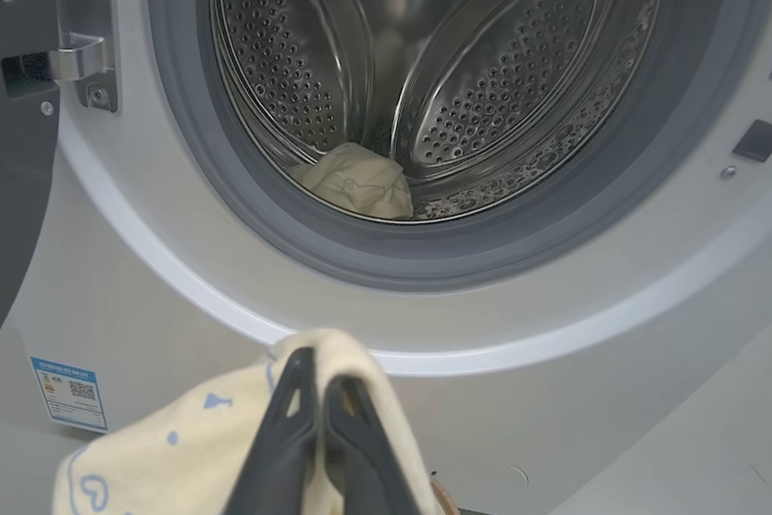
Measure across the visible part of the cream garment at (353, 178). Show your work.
Physical size ≈ 12.3 cm
Edges: (319, 162), (412, 205)
Size in pixels = √((412 - 319)² + (205 - 162)²) = 102 px
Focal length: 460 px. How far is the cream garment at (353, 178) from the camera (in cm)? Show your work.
Distance = focal length × physical size / size in pixels = 460 × 12.3 / 102 = 55.5 cm
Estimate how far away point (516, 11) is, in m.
0.486
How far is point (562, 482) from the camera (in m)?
0.482
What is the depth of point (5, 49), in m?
0.201
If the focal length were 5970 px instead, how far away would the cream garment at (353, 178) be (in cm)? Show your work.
Distance = focal length × physical size / size in pixels = 5970 × 12.3 / 102 = 719.9 cm
